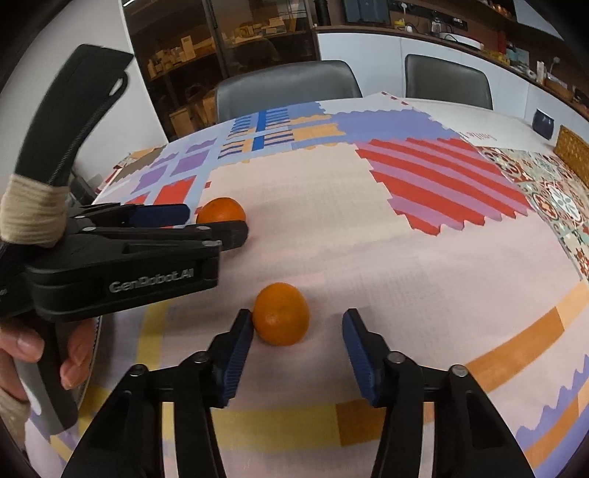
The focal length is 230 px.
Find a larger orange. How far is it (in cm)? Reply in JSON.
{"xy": [281, 309], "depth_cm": 10.8}
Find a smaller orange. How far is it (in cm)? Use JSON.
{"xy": [219, 210], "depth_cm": 15.9}
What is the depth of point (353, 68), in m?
0.72
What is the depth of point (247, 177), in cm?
24.5
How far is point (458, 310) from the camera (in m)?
0.11
